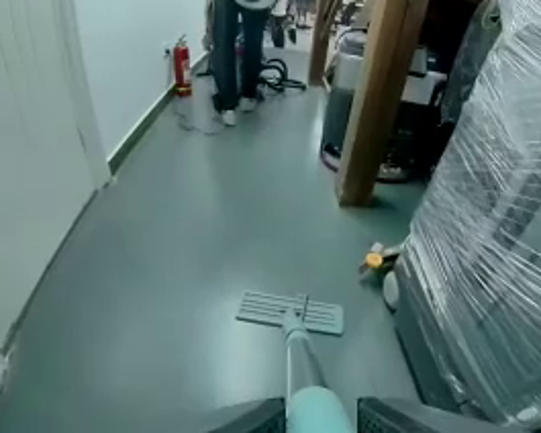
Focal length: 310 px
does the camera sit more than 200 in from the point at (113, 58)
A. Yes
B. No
B.

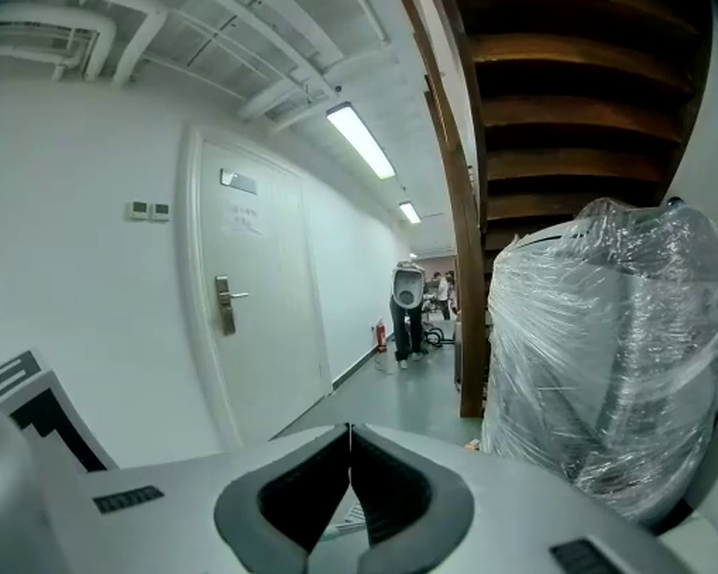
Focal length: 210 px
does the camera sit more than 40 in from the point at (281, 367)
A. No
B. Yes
B.

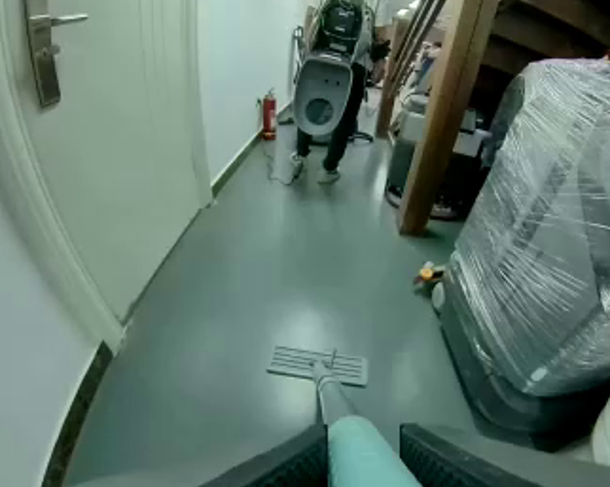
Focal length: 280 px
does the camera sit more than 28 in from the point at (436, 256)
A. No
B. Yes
B.

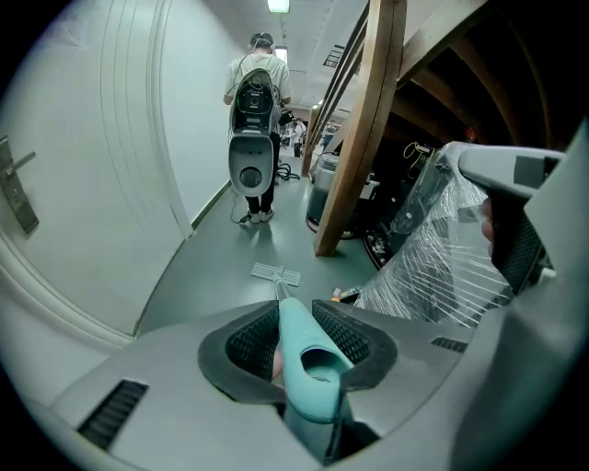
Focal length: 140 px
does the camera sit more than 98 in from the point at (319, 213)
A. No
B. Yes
A.

